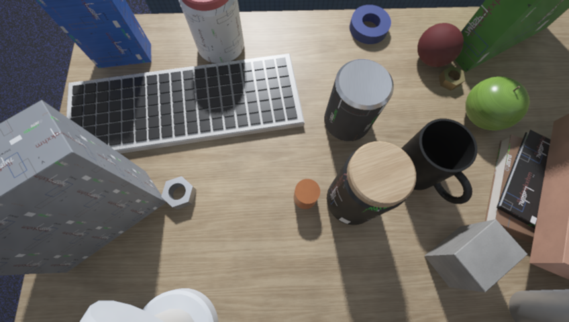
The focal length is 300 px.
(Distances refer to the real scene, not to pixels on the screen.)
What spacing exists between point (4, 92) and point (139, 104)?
1.560 metres

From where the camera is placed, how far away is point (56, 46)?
157.9cm

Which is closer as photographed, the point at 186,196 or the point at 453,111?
the point at 186,196

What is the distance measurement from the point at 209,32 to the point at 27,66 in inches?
65.01

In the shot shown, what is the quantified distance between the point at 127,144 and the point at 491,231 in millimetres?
495

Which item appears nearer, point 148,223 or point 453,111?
point 148,223

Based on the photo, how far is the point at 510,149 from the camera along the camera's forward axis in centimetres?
44.6

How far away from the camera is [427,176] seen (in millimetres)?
392

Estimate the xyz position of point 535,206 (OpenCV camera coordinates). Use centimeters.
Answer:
(33.9, 6.2, 40.9)

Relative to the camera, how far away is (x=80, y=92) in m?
0.472

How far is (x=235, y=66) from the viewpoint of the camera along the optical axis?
1.614 feet

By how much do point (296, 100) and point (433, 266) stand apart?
30.8 cm

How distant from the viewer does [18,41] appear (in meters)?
1.585

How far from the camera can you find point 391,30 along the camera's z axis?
541mm

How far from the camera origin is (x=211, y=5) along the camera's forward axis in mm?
398

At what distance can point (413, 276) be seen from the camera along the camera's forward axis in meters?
0.410

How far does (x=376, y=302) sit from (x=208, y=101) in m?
0.376

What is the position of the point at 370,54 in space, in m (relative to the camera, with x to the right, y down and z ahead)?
(0.148, -0.184, 0.524)

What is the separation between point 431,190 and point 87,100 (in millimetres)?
539

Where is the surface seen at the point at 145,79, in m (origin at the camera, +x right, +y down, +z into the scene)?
(-0.222, -0.130, 0.485)
